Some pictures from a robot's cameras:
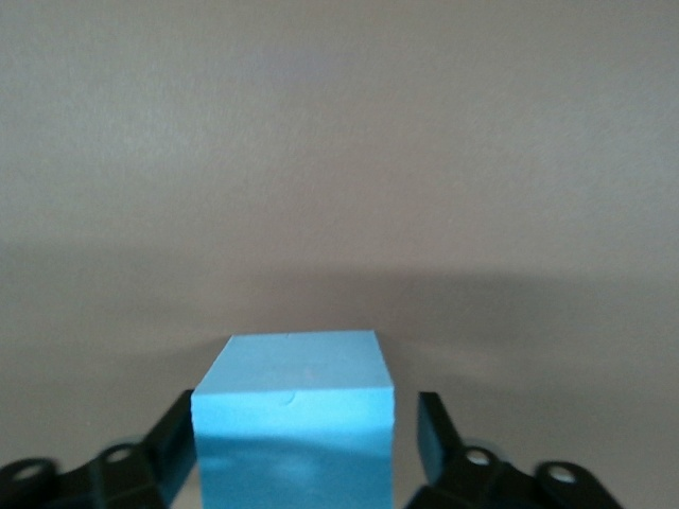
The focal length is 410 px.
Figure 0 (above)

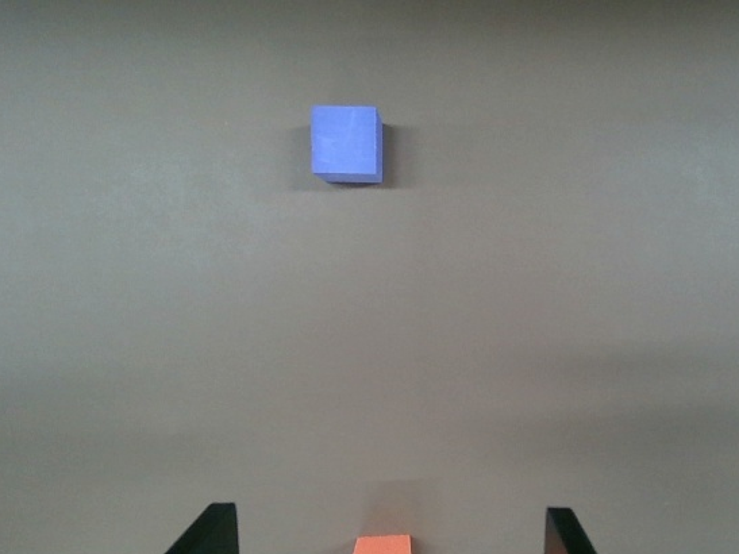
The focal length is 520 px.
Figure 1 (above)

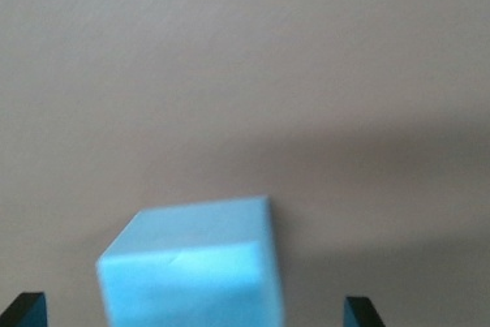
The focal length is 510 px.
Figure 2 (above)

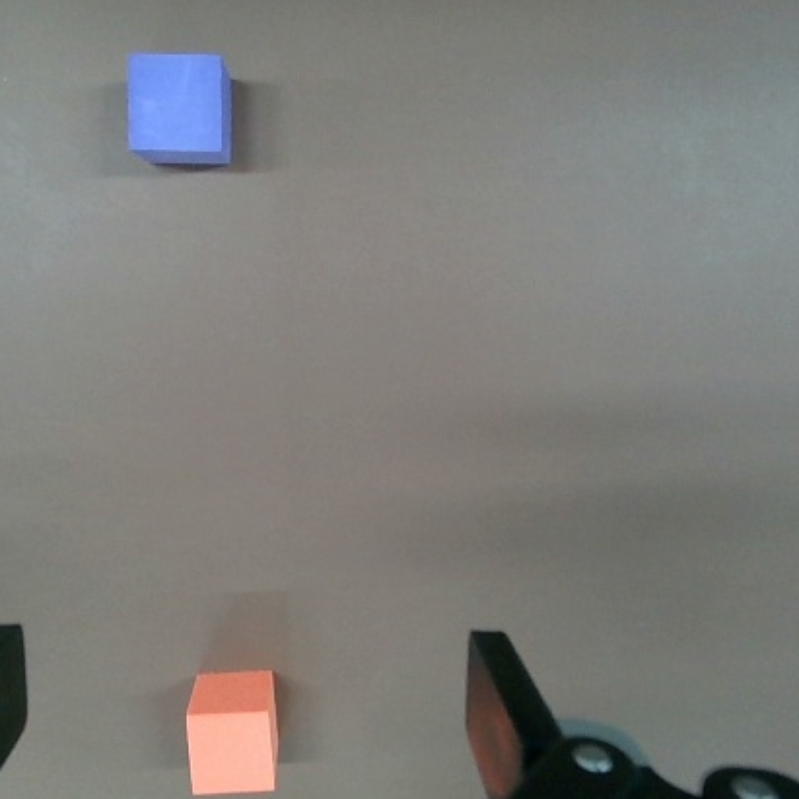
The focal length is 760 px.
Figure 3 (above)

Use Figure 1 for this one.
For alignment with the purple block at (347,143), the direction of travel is left.
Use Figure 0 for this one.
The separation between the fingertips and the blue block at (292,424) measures 4.3 cm.
